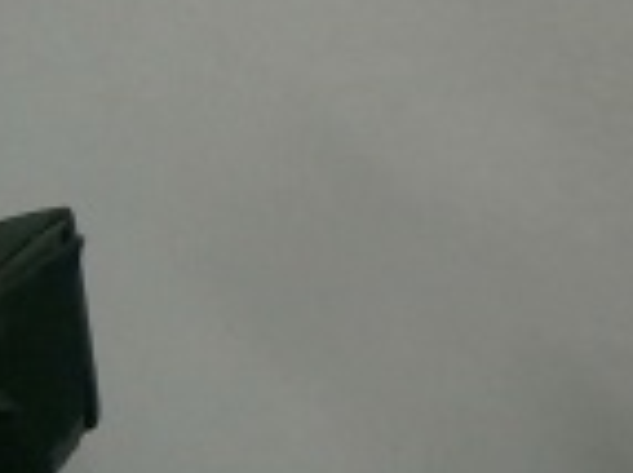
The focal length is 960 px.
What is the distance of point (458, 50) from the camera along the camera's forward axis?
0.616ft

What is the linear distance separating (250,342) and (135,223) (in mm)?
34

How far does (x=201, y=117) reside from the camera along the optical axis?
7.63 inches

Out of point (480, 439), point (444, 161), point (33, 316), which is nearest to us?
point (33, 316)

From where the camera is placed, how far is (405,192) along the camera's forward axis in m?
0.179

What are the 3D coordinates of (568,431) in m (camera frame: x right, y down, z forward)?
(0.042, 0.032, 0.156)

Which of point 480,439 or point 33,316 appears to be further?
point 480,439

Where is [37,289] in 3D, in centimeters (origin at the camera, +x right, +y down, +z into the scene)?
(-2.2, 0.4, 8.2)

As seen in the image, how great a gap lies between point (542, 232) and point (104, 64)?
0.314 feet

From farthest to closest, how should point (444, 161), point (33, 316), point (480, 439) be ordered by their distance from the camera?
point (444, 161), point (480, 439), point (33, 316)

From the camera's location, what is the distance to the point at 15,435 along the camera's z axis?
0.079 metres

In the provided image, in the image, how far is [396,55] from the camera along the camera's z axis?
0.624ft

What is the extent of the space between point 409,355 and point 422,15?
2.78 inches

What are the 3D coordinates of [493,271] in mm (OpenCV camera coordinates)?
(32, 6, 169)

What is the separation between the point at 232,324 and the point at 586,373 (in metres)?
0.063

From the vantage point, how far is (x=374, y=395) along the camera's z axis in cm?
16.6

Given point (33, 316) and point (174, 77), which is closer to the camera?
point (33, 316)

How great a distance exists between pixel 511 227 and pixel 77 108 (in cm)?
9.0

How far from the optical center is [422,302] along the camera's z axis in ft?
0.558

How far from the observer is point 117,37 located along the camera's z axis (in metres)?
0.205

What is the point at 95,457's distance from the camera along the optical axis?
0.172 meters

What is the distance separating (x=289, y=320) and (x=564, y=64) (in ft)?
0.236

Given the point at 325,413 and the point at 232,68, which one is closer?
the point at 325,413
